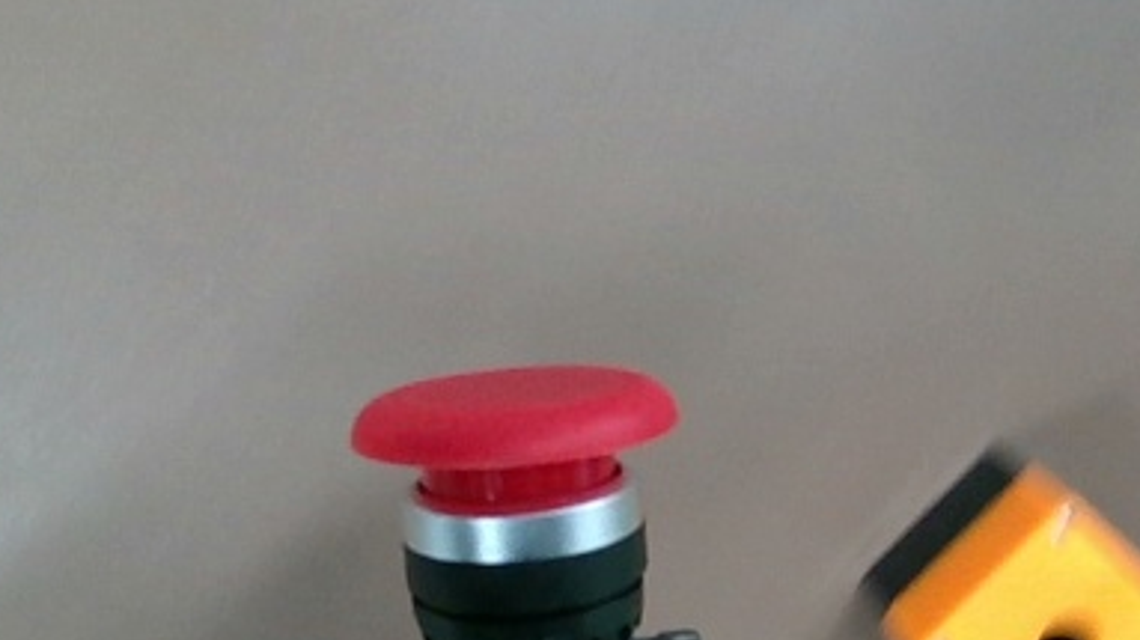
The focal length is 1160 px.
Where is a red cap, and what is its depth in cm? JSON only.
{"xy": [507, 442], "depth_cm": 13.5}
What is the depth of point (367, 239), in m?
0.39
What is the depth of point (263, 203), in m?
0.39
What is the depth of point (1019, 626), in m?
0.38
